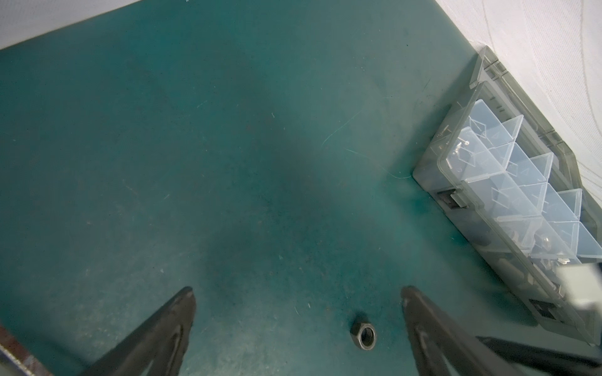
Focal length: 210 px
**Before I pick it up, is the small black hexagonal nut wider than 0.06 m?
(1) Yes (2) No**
2

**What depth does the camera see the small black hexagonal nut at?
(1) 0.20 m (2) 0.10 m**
1

